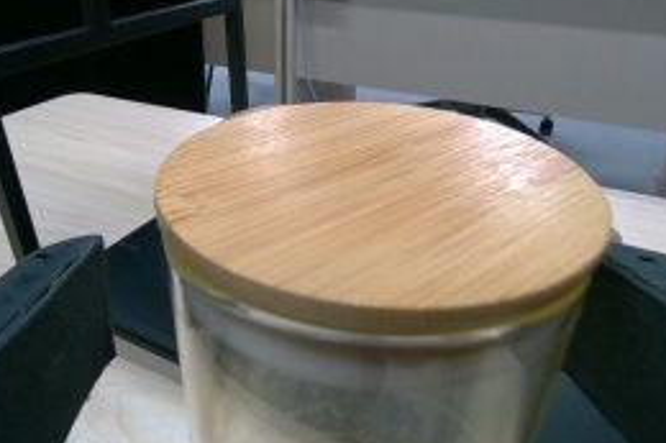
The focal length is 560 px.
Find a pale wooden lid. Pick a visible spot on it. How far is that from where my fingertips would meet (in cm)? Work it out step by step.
Where the fingertips would meet: at (327, 258), depth ≈ 11.2 cm
Pale wooden lid: at (372, 218), depth ≈ 7.7 cm
Forward = object depth - fingertip depth = 7.7 - 11.2 = -3.5 cm
Right of the fingertips ≈ 0.4 cm
Down from the fingertips ≈ -0.8 cm
Distance = √(forward² + right² + down²) = √((-3.5)² + 0.4² + (-0.8)²) = 3.6 cm
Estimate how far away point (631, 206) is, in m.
0.410
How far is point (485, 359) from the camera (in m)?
0.067
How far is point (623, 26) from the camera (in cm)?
135.6
